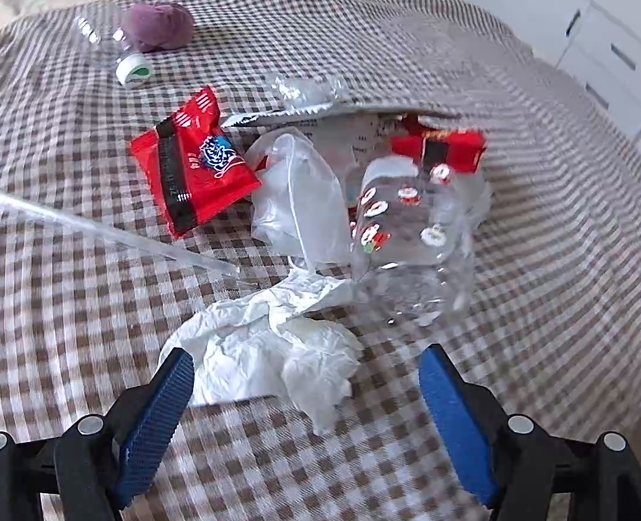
Tell me how far into the scene the checked bedspread @ x=14, y=333 sits, measured from the camera. (in inches) Format: JSON
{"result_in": 5.2}
Roughly how much farther back than the red snack wrapper @ x=191, y=162 is the white cap @ x=132, y=69? (in inches) Format: JSON
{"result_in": 3.2}
Next, the distance between the red snack wrapper @ x=191, y=162 and the checked bedspread @ x=14, y=333. (in inches) Format: JSON
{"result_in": 5.4}
Tell me if the crumpled white tissue @ x=267, y=345 is nearer to the camera than 10 in. Format: JSON
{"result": true}
Point x=501, y=391 and point x=585, y=54: how much farther off is the second one? (in inches) Format: JSON
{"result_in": 28.6}
Camera-to-point x=541, y=316 range? (in inches) Format: JSON
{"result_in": 9.5}
When you look at this photo, can you tell me which of the two, point x=83, y=156 or point x=426, y=20, is positioned farther away from the camera that took it? Format: JSON
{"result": "point x=426, y=20"}
Distance of point x=77, y=212 from camera < 12 in? Format: JSON
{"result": true}
